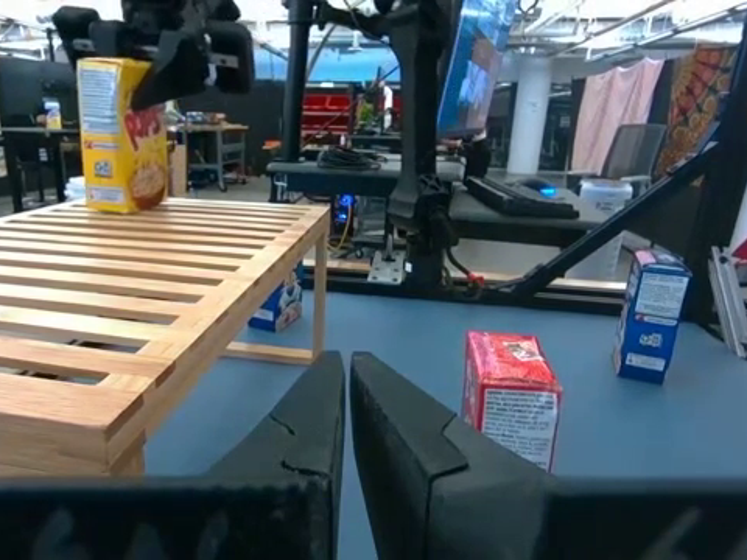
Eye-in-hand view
What distance separates the red box at <509, 380> from the camera, in cm? Reply in plain English. Answer: The red box at <509, 380> is at a depth of 26.5 cm.
what is distance of the yellow cereal box at <122, 133> to the camera
Give it in cm. Reply in plain English. Answer: The range from the camera to the yellow cereal box at <122, 133> is 41.3 cm.
The blue box at <659, 273> length, in cm? Reply in plain English. Answer: Judging from the image, the blue box at <659, 273> is about 13.3 cm long.
